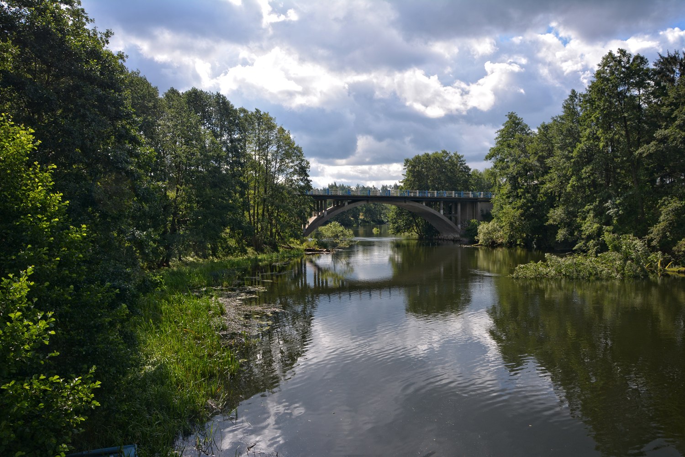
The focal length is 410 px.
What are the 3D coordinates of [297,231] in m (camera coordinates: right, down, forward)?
(-4.20, 0.26, 38.56)

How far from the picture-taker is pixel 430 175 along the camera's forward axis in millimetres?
67688

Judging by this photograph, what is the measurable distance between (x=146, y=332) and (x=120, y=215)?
3.22 metres

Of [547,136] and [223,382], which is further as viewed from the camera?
[547,136]

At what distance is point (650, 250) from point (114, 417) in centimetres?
2793

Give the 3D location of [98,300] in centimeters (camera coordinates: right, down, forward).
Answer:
(-372, 110, 624)

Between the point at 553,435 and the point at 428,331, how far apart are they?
617cm

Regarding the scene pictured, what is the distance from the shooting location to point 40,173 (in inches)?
245

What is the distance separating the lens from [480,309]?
16.2m

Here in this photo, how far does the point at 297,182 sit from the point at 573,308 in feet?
85.9

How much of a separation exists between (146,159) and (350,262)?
74.9 ft

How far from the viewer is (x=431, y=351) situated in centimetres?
1130

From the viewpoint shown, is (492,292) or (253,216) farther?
(253,216)

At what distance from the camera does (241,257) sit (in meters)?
29.8

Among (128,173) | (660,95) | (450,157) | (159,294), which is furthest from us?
(450,157)

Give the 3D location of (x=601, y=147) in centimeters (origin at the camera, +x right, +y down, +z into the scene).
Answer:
(1653, -519, 2612)

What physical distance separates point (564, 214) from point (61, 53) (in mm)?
32764

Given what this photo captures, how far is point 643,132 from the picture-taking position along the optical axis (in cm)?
2506

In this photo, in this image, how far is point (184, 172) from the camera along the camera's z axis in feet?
81.3

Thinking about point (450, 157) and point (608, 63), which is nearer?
point (608, 63)

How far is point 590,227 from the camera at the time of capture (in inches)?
1099

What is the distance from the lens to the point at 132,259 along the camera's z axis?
1112cm

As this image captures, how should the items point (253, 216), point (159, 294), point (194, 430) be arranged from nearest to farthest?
point (194, 430) → point (159, 294) → point (253, 216)
